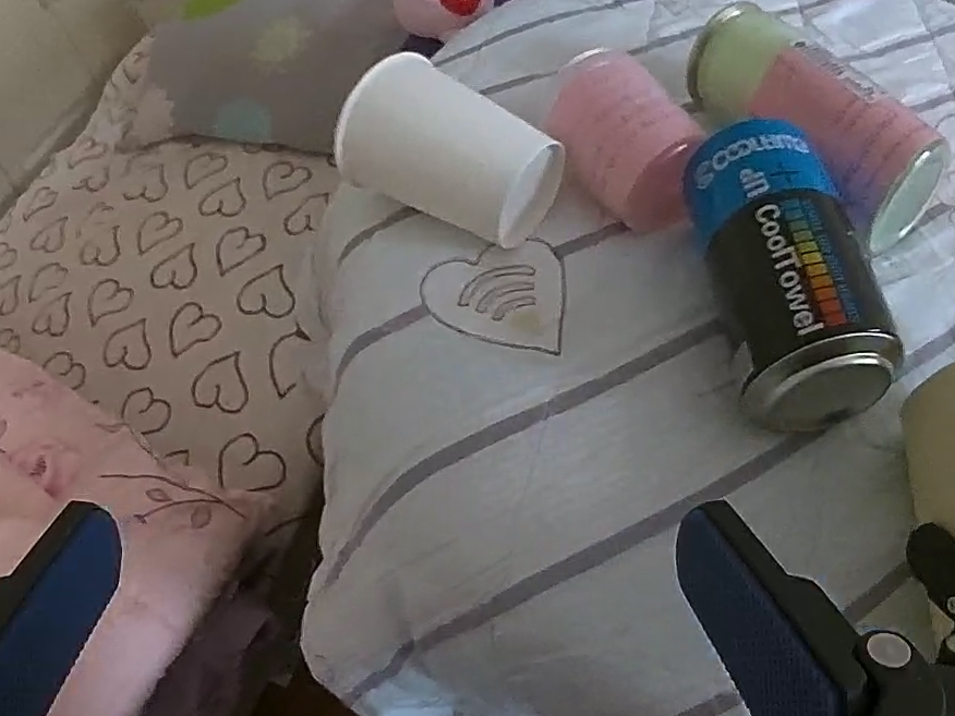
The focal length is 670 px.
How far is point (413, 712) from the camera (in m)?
0.299
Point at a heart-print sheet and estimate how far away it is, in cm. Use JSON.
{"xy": [532, 411], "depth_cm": 25.2}
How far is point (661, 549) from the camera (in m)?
0.208
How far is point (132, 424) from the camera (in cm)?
83.9
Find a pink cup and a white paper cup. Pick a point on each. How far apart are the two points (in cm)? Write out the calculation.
Pink cup: pixel (629, 140), depth ≈ 26.4 cm
White paper cup: pixel (423, 140), depth ≈ 28.3 cm
Gap across the image ≈ 8.6 cm
Depth gap = 28.3 − 26.4 = 1.9 cm
Distance = √(gap across the image² + depth gap²) = √(8.6² + 1.9²) = 8.8 cm
